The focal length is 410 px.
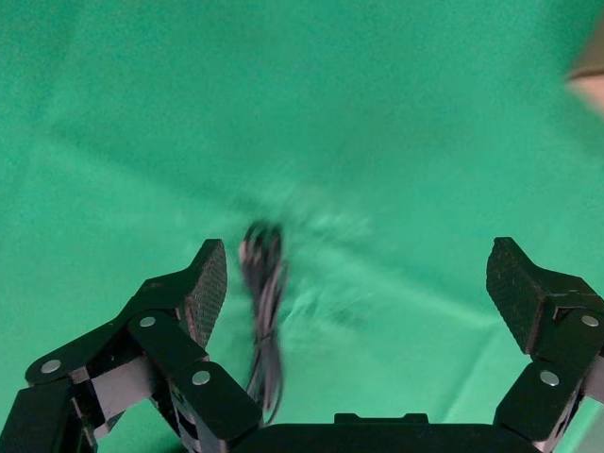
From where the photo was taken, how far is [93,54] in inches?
8.29

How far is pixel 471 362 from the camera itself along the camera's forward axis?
29.6 cm

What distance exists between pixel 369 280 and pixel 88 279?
16.5 cm

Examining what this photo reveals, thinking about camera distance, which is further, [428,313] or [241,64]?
[428,313]

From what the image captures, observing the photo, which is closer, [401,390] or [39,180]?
[39,180]

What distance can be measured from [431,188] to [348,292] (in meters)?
0.085

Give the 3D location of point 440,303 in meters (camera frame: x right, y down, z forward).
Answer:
(0.096, 0.053, 0.279)

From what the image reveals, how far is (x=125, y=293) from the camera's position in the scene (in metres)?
0.242

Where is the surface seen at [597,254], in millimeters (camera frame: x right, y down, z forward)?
(224, 21, 293)

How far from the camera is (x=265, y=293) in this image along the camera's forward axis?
0.832 ft

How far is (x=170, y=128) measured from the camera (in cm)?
22.4

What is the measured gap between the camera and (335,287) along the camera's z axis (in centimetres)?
26.2

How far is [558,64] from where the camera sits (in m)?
0.251

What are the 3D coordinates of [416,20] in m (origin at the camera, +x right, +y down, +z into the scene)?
(0.066, -0.118, 0.230)

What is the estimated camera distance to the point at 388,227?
0.848ft

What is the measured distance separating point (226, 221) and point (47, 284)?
4.02 inches

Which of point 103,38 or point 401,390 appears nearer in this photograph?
point 103,38

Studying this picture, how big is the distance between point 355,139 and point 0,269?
20.5 centimetres

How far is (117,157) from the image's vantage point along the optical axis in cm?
22.4

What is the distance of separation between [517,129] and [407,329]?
0.152 meters

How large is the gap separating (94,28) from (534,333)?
230 mm
